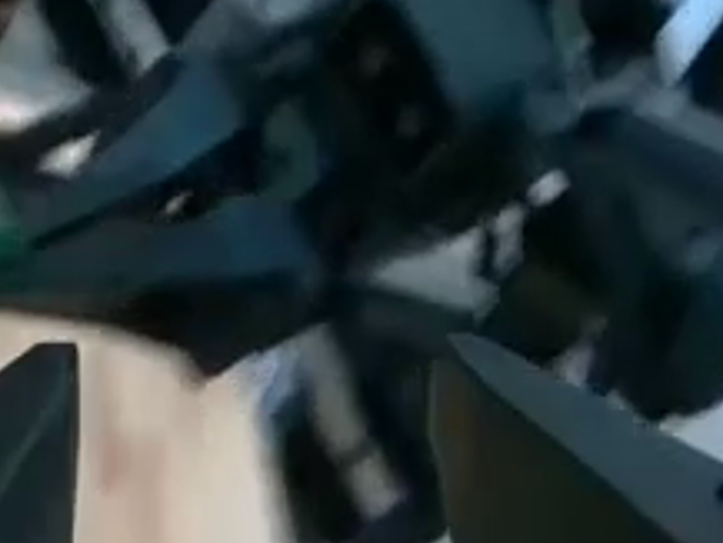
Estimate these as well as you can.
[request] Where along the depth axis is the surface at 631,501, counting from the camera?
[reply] around 7.5 cm
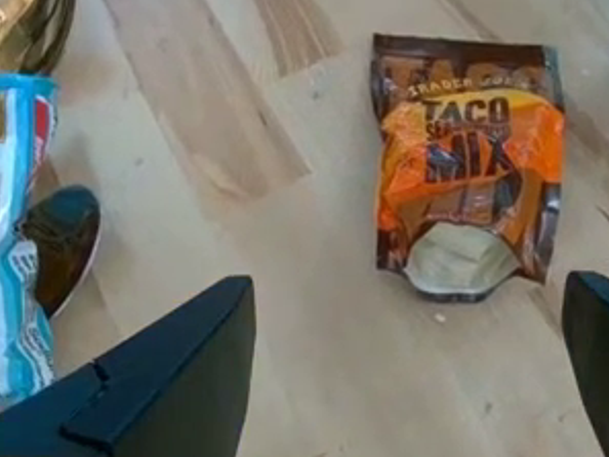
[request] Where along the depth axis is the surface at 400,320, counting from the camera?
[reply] around 23.1 cm
